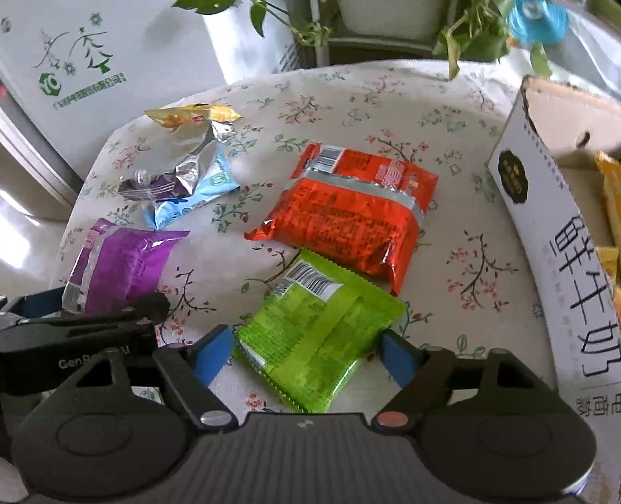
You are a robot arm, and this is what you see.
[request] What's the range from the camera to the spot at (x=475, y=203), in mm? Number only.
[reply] 194
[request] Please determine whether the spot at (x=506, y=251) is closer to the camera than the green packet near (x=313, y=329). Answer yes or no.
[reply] no
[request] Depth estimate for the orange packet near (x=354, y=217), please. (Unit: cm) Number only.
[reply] 17
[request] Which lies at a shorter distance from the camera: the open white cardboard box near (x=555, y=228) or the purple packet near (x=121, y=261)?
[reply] open white cardboard box
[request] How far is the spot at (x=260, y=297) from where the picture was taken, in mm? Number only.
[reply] 177
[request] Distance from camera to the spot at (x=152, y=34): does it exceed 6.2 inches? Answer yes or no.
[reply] yes
